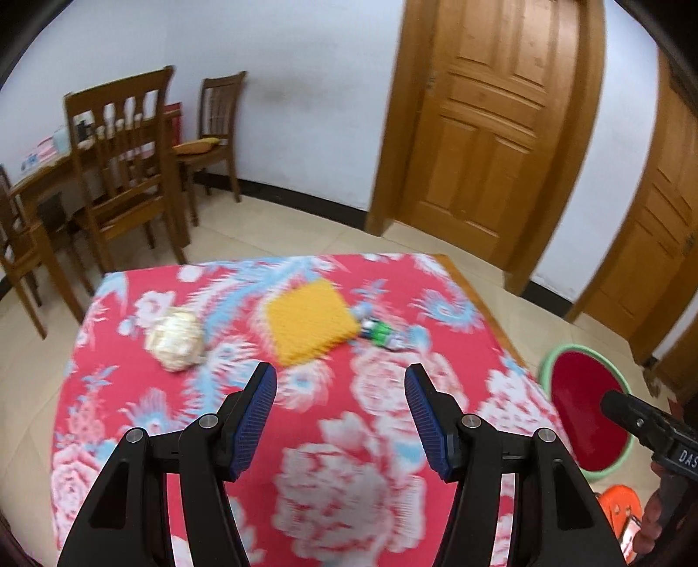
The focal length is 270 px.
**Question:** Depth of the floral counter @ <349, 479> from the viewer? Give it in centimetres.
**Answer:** 18.0 cm

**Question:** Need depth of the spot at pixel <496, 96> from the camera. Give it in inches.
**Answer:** 36.6 in

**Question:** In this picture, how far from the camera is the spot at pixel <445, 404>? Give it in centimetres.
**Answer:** 8.5 cm

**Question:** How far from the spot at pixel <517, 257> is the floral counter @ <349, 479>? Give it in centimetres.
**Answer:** 151.8 cm

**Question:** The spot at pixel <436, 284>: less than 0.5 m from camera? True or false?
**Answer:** True

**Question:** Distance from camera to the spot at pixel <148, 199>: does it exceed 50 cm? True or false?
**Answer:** True

